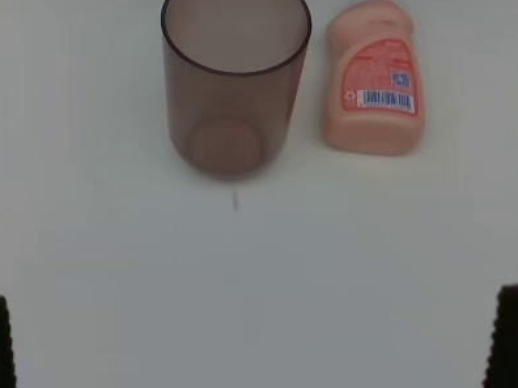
Operator: If the arm was aimed at the mauve cup but stopped at the pink bottle @ x=374, y=111, on which side of its target did it miss, left or right?
1. right 2. left
Robot: 1
Operator: Is the gripper's right side, from the camera's view, the side facing the pink bottle @ x=374, y=111?
1. no 2. yes
Robot: 2
